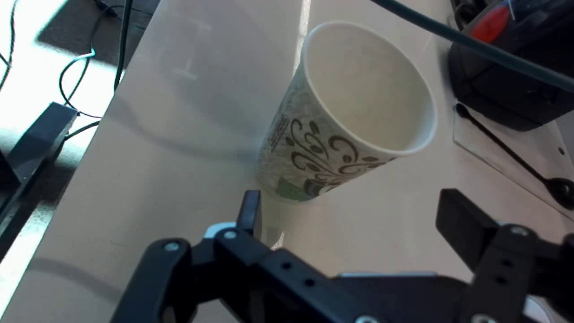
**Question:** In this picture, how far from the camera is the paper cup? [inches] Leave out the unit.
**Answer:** 7.4

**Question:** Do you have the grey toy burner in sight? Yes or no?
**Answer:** No.

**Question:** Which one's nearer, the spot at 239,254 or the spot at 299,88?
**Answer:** spot at 239,254

